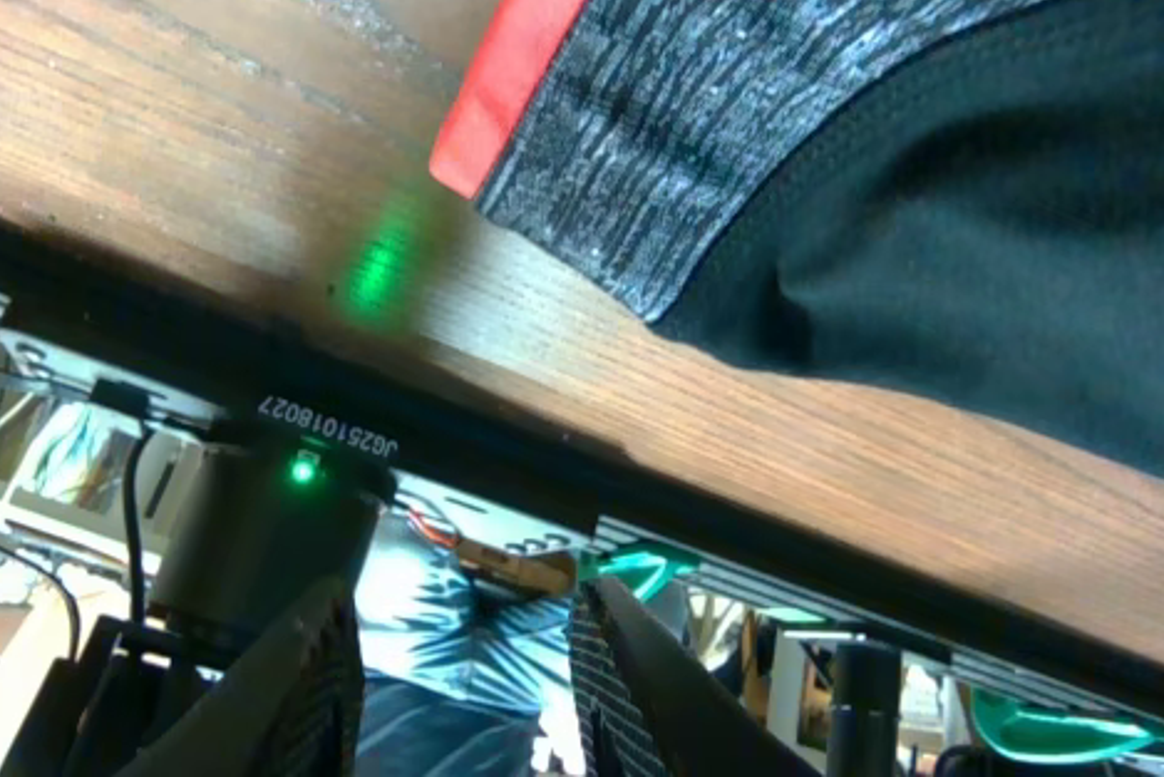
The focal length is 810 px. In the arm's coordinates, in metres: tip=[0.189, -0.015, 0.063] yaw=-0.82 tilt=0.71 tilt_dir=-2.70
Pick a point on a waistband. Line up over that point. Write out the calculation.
Waistband: at (708, 110)
Spot straight below the gripper: (574, 168)
Error right in the picture ≈ 0.017 m
Error up in the picture ≈ 0.013 m
Picture right, in the arm's axes = (cos(yaw), sin(yaw)) = (cos(-0.82), sin(-0.82)) = (0.682, -0.731)
Picture up, in the arm's axes = (-sin(yaw), cos(yaw)) = (0.731, 0.682)
Move = error right × picture right + error up × picture up = 0.017 × (0.682, -0.731) + 0.013 × (0.731, 0.682) = (0.021, -0.004) m
Target = tip + move = (0.189, -0.015) + (0.021, -0.004) = (0.210, -0.019) m
Distance to move = √(0.021² + (-0.004)²) = 0.021 m
Already lined up (within 0.02 m)? 0.021 ≥ 0.02, so no
